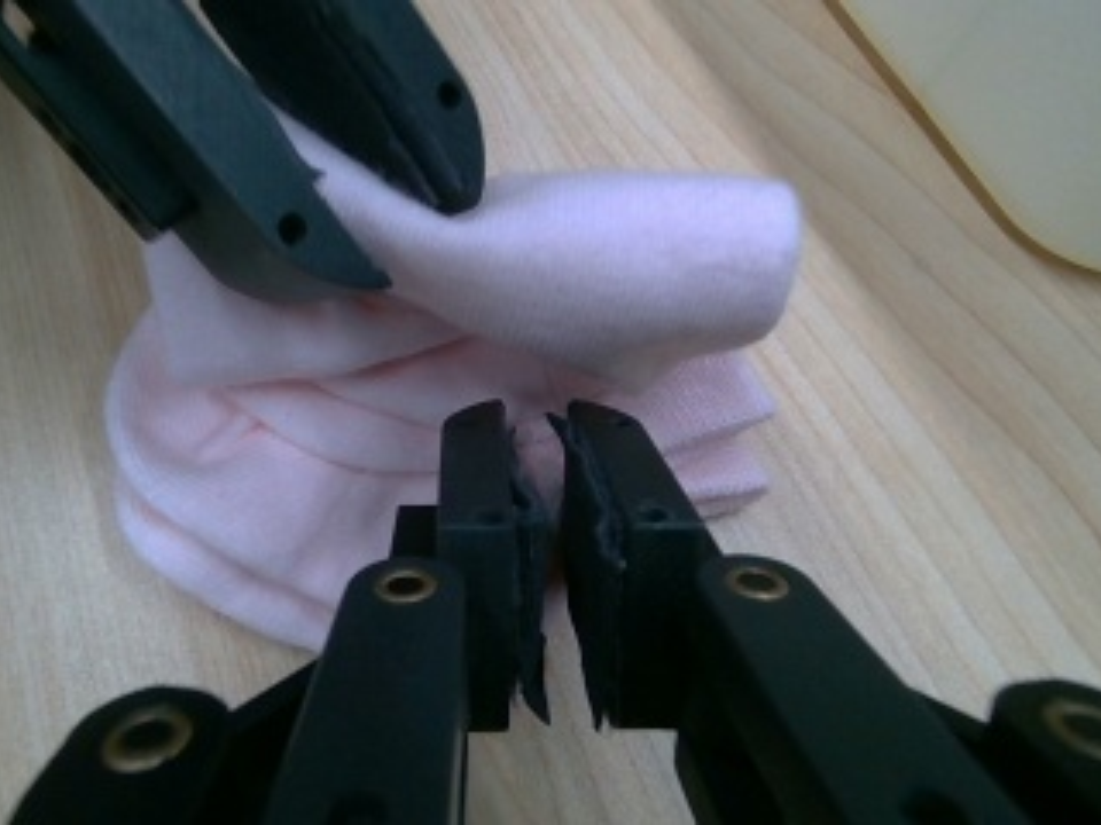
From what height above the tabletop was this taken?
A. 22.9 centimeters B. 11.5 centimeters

B.

